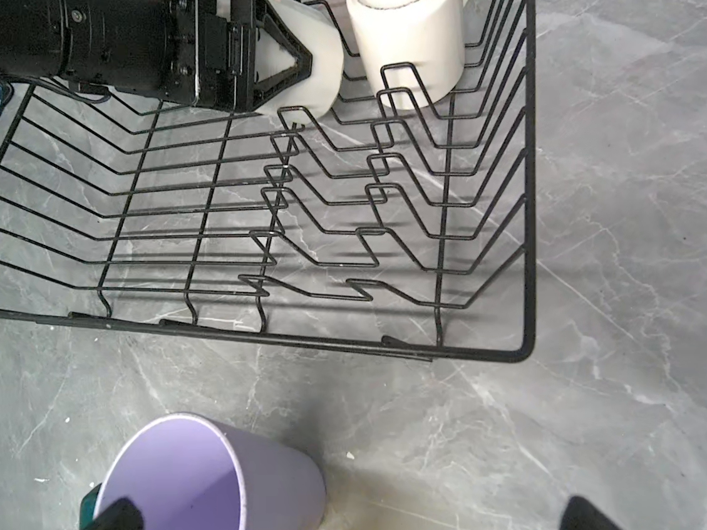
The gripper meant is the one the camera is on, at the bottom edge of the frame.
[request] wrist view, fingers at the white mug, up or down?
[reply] up
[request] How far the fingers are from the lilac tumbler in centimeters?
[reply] 21.2
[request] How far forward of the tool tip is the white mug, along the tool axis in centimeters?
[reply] 26.7
